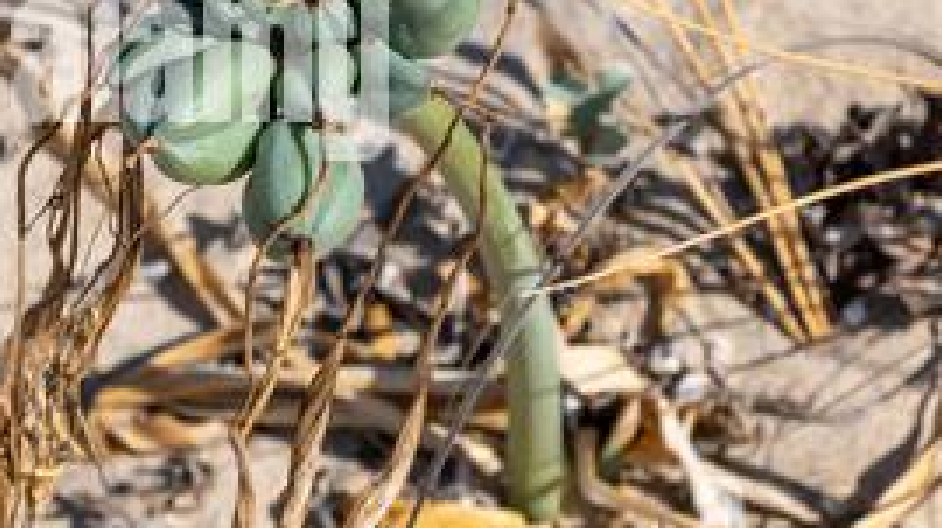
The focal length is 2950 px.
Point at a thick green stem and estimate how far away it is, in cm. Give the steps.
Location: (516, 305)
Edge pixels: (446, 103), (555, 515)
Size in pixels = √((555 − 446)² + (515 − 103)²) = 426 px
Physical size ≈ 7.7 cm
Depth = focal length × physical size ÷ size in pixels = 2950 × 7.7 ÷ 426 = 53.3 cm
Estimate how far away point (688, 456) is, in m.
0.581
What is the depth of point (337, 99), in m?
0.441
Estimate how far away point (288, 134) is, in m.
0.441
